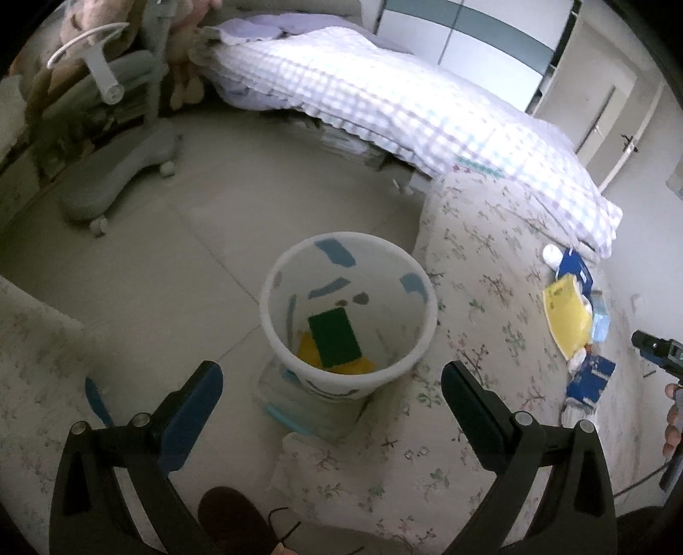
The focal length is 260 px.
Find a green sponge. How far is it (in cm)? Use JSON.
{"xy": [331, 328], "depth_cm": 38.6}
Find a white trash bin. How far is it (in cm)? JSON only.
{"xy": [359, 272], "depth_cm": 36.5}
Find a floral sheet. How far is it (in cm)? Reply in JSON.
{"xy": [406, 478], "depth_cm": 17.8}
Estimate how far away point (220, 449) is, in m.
0.401
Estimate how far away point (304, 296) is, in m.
0.374
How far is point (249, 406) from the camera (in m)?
0.460
